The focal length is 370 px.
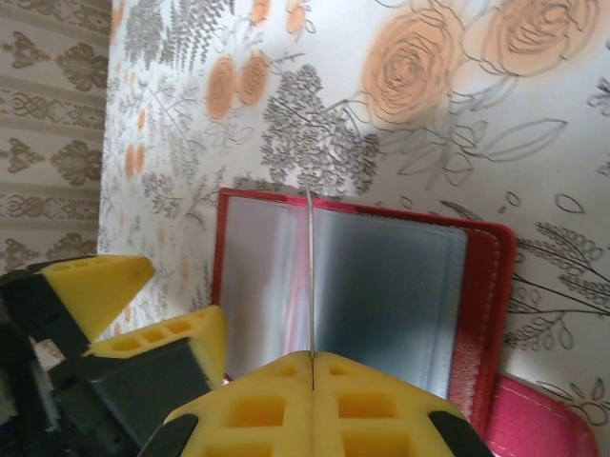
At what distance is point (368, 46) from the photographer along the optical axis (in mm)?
142

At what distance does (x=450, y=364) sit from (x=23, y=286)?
0.748 feet

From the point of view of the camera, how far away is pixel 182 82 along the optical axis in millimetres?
290

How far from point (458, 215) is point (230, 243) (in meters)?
0.14

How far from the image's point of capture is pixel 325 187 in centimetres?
15.9

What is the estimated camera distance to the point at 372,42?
0.461ft

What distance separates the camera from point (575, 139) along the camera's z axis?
90 millimetres

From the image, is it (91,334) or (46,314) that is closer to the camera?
(46,314)

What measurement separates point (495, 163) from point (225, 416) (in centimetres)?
9.4

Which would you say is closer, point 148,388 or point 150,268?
point 148,388

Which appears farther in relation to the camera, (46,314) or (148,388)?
(46,314)

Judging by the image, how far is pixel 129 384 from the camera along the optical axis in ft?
0.45

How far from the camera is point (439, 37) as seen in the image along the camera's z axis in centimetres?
11.9

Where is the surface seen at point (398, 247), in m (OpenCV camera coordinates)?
(0.030, 0.006, 0.123)

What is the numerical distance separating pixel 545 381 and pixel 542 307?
1.9 cm

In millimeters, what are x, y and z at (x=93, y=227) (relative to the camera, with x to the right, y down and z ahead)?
(-341, -2, 589)

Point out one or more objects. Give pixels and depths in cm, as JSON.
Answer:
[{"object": "open card holder", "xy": [481, 286], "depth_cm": 10.3}]

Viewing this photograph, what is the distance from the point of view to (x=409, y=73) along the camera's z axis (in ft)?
0.42
